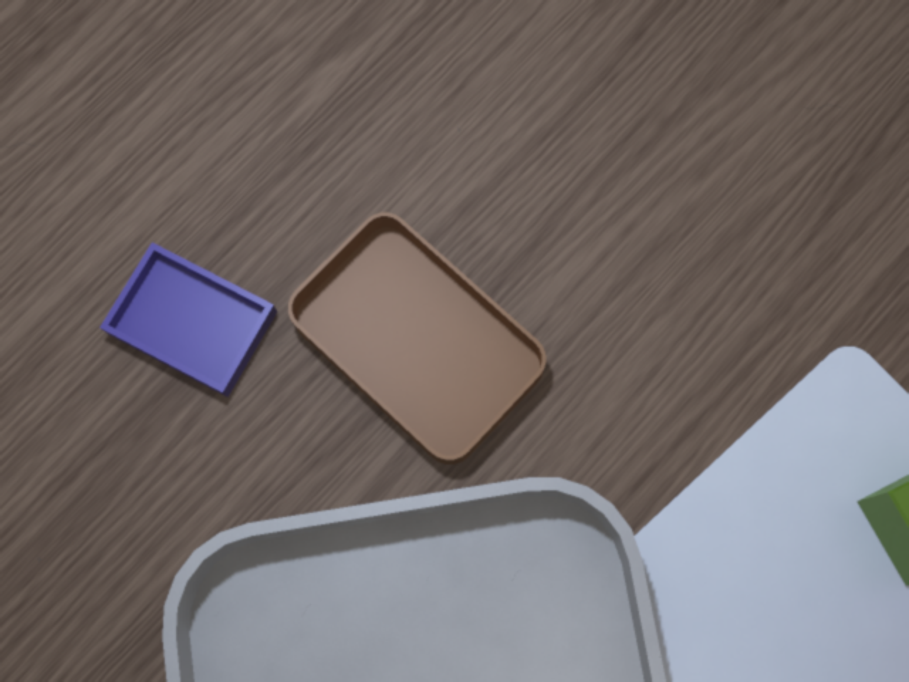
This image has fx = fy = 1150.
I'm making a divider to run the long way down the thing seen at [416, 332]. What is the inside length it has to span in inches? 4
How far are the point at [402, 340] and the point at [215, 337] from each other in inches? 4
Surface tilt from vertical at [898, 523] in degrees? 1
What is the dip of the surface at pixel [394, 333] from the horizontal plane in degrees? 0
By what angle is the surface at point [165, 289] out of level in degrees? 0
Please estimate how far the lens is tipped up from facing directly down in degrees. 14
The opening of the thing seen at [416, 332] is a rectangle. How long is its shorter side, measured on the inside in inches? 3
